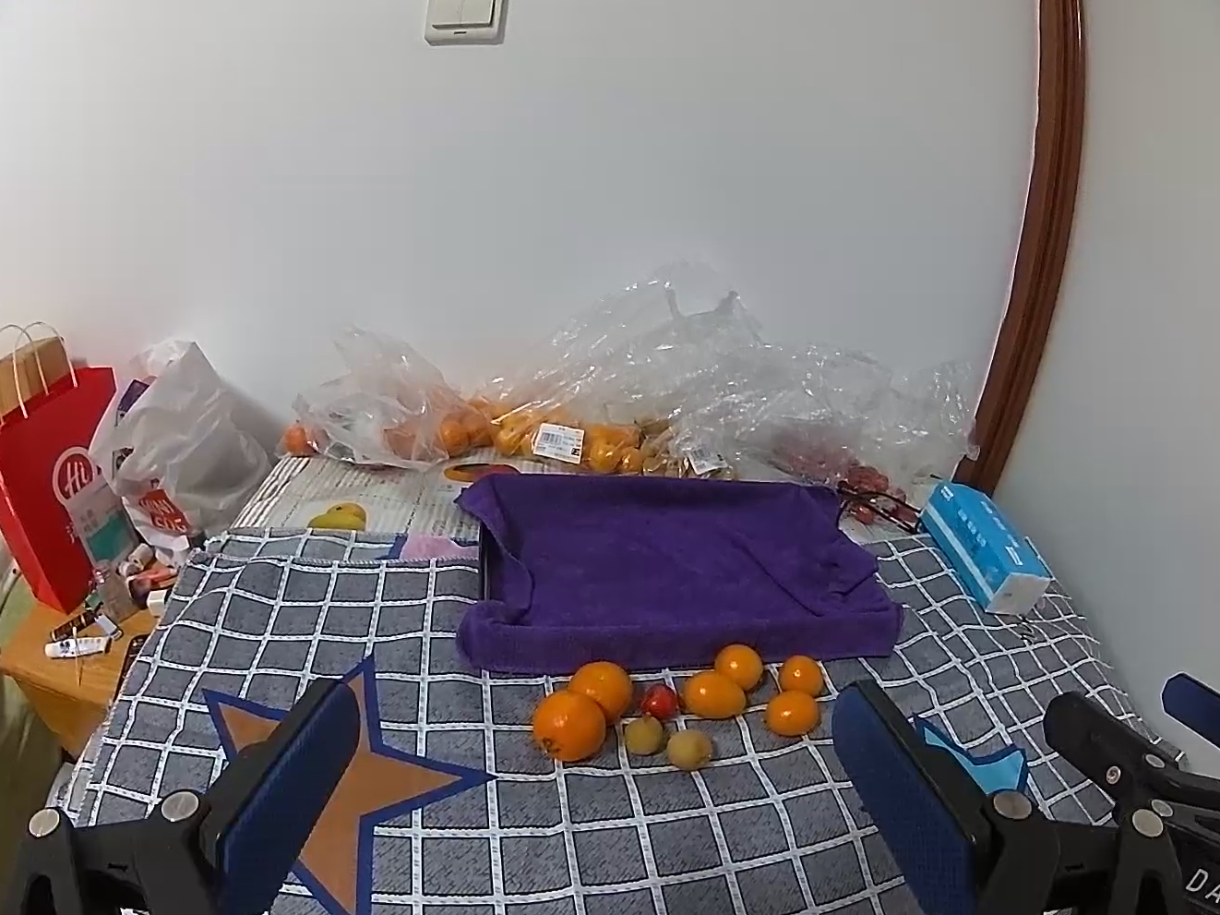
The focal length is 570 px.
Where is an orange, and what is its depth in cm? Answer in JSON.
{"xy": [568, 724], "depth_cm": 30.9}
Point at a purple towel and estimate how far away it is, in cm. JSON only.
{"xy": [630, 570], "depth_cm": 47.8}
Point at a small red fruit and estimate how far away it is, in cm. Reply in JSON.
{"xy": [661, 698], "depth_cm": 35.1}
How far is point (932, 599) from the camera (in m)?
0.481
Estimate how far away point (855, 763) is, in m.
0.095
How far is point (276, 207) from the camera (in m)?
0.519
